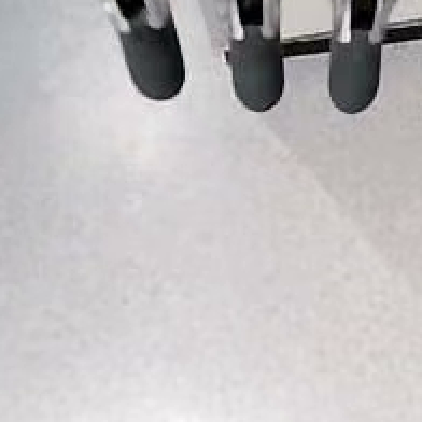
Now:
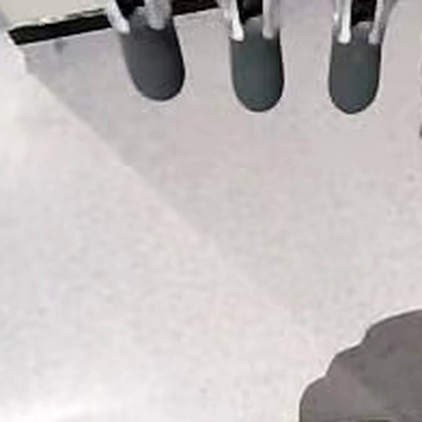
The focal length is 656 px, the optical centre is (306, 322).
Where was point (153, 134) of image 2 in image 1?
[358, 159]
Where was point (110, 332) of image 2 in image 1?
[298, 360]
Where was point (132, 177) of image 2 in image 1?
[332, 202]
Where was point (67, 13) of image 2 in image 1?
[292, 34]
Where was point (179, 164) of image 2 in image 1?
[382, 192]
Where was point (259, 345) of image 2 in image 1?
out of view
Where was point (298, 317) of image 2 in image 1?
out of view
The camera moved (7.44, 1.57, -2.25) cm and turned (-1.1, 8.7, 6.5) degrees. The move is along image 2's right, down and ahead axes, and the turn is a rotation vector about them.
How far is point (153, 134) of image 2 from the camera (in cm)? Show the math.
Same point in image 1: (358, 159)
Lens distortion: small
With the camera's turn undone = (358, 159) rotated by (1.1, -8.7, -6.5) degrees = (239, 146)
Disparity in x = 239 − 153 = 86 px
Pixels from centre = 239 − 306 = -67 px
Depth = (focal length × move right − pixels from centre × move ahead) ÷ disparity = (656 × 7.44 − (-67) × (-2.25)) ÷ 86 = (4880.64 − 150.75) ÷ 86 = 4729.89 ÷ 86 = 55.0 cm
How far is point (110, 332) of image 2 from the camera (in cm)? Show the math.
Same point in image 1: (298, 360)
Lens distortion: small
With the camera's turn undone = (298, 360) rotated by (1.1, -8.7, -6.5) degrees = (201, 354)
Disparity in x = 201 − 110 = 91 px
Pixels from centre = 201 − 306 = -105 px
Depth = (focal length × move right − pixels from centre × move ahead) ÷ disparity = (656 × 7.44 − (-105) × (-2.25)) ÷ 91 = (4880.64 − 236.25) ÷ 91 = 4644.39 ÷ 91 = 51.0 cm
